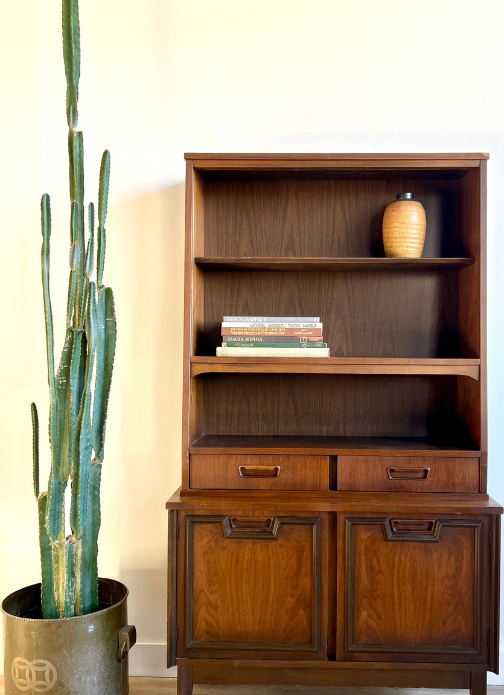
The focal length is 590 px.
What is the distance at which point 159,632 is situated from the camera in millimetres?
2187

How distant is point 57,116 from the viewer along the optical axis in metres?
2.23

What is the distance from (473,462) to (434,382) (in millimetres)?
385

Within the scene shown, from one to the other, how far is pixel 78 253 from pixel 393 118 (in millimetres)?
1230

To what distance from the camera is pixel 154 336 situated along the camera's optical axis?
2212 mm

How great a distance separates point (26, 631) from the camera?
5.78ft

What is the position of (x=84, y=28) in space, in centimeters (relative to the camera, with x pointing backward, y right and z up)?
(-225, -62, 119)

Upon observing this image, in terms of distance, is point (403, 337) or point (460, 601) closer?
point (460, 601)

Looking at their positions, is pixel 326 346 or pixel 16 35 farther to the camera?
pixel 16 35

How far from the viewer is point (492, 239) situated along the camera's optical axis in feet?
7.02

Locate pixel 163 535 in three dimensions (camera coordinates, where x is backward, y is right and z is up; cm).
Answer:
(-221, -33, -70)

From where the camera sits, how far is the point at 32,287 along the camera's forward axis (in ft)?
7.33

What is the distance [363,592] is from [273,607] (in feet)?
0.90

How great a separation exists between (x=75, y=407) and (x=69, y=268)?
2.11ft

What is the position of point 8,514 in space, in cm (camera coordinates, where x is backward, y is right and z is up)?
(-224, -92, -63)

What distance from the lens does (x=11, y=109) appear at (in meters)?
2.24

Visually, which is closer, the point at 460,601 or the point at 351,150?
the point at 460,601

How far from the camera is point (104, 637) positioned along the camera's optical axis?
5.96 ft

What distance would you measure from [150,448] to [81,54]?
1488mm

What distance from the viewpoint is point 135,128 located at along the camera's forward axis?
2.22m

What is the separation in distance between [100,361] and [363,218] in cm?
105
